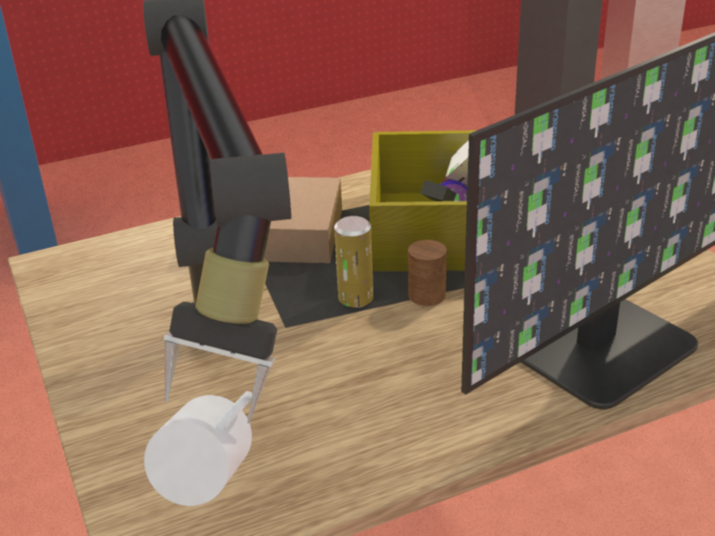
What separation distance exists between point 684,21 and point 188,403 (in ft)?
14.302

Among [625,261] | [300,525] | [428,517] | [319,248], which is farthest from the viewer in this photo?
[428,517]

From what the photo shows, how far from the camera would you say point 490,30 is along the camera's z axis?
4.383m

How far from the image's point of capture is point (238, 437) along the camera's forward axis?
1044mm

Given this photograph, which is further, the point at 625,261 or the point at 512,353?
the point at 625,261

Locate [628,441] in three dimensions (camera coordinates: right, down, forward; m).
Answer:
(0.677, 0.435, 2.441)

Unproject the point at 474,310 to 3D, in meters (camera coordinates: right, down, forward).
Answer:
(0.134, 0.049, 1.117)

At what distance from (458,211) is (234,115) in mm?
523

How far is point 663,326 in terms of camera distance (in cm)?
139.0

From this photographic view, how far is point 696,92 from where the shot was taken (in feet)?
4.027

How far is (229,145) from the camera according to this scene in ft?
3.321

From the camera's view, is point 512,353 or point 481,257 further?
point 512,353

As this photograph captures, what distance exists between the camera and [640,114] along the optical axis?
3.829 ft

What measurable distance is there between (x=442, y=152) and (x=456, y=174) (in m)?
0.093

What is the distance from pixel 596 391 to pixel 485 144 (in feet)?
1.433

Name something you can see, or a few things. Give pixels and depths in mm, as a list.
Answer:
- monitor [590, 227]: 1199 mm
- mug [199, 449]: 1001 mm

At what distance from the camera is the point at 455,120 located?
4061mm

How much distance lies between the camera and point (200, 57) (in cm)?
114.6
